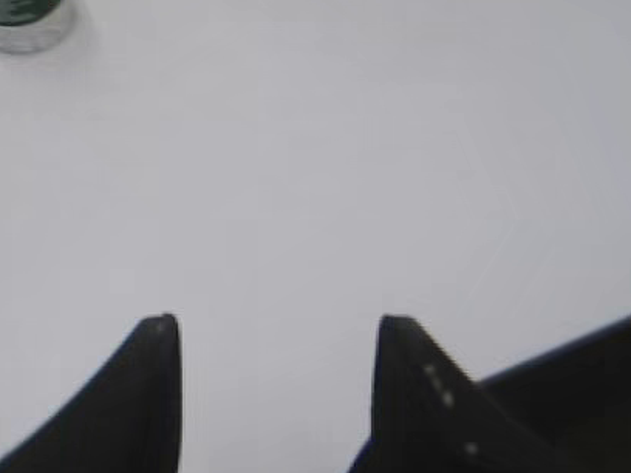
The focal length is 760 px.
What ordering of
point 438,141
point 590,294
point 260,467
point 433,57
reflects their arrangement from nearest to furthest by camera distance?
point 260,467 → point 590,294 → point 438,141 → point 433,57

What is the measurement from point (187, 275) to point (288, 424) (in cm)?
8.7

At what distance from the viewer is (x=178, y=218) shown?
1.288 ft

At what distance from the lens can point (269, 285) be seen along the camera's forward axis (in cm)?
37.9

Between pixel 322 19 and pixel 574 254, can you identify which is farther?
pixel 322 19

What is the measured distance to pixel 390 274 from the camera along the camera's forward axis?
0.388 meters

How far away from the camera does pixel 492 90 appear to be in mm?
458

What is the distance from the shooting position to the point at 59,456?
0.079 metres

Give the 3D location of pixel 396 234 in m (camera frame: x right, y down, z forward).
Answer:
(0.042, -0.001, 0.401)

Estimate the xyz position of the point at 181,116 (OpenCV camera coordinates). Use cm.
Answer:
(-7.6, -6.8, 42.6)

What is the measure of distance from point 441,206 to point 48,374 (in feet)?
0.704

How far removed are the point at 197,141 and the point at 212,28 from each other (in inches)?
3.54

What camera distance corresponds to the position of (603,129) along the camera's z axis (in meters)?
0.450

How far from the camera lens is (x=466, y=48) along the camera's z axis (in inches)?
18.66

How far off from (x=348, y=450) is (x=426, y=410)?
0.260m

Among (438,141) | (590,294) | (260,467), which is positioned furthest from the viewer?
(438,141)

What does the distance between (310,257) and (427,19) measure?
19.3 centimetres

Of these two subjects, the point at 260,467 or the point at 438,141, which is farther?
the point at 438,141

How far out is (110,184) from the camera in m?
0.399

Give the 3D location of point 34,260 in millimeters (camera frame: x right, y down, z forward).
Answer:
(-139, 12, 372)

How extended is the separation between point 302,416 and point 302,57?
0.218m

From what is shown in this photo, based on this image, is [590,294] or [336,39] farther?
[336,39]

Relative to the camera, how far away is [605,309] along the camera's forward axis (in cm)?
39.0
